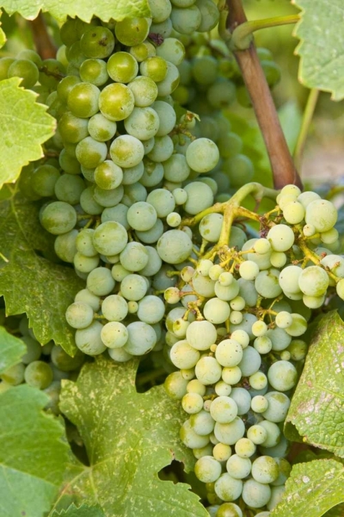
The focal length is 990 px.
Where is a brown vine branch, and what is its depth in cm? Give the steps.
Location: (42, 38)
Opposite edges: (36, 18), (49, 58)
Apparent size = √((49 - 36)² + (58 - 18)²) = 42 px
Real size ≈ 2.0 cm
Depth = focal length × real size / apparent size = 990 × 2.0 / 42 = 47.1 cm
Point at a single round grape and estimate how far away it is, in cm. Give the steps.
Location: (116, 101)
Opposite edges: (115, 120), (117, 83)
Apparent size = √((117 - 115)² + (120 - 83)²) = 37 px
Real size ≈ 1.4 cm
Depth = focal length × real size / apparent size = 990 × 1.4 / 37 = 37.5 cm
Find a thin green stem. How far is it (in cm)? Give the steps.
Location: (305, 126)
Opposite edges: (296, 167), (315, 88)
Apparent size = √((315 - 296)² + (167 - 88)²) = 81 px
Real size ≈ 3.9 cm
Depth = focal length × real size / apparent size = 990 × 3.9 / 81 = 47.7 cm
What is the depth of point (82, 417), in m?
0.40
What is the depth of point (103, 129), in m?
0.37
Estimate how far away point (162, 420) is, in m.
0.39
